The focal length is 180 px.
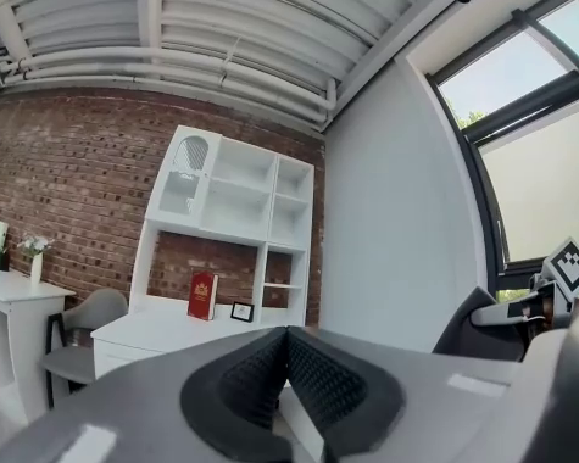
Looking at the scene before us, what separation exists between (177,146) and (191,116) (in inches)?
26.59

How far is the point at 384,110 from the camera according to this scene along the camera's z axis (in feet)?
3.88

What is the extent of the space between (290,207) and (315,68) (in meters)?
1.38

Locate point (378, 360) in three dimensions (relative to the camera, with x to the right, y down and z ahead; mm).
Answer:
(37, 53, 62)

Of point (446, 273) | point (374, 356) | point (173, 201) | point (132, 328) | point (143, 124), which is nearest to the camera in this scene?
point (374, 356)

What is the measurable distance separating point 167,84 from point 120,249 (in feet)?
4.85

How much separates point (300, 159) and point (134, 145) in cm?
147.1

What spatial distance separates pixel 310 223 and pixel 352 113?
47.77 inches

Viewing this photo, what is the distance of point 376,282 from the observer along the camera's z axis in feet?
3.43

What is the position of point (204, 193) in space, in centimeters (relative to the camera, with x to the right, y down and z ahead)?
(-48.7, -22.3, 99.1)

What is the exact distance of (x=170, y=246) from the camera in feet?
3.70

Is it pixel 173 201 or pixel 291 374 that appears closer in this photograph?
pixel 291 374

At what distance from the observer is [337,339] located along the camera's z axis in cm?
8.9

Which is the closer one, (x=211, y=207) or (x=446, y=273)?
(x=446, y=273)

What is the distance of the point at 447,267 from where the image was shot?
679mm

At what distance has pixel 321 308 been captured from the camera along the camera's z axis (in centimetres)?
147.1

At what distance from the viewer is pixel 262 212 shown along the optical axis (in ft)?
4.22

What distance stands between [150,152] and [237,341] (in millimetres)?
1672

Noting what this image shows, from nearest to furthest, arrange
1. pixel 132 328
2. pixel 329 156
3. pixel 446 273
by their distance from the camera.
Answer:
pixel 132 328
pixel 446 273
pixel 329 156

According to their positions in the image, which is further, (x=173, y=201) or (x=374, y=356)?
(x=173, y=201)

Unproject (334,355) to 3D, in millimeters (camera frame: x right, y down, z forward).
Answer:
(20, 54, 70)

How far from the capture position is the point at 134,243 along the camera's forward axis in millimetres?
1029

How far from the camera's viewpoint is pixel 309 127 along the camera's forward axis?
181.8 centimetres
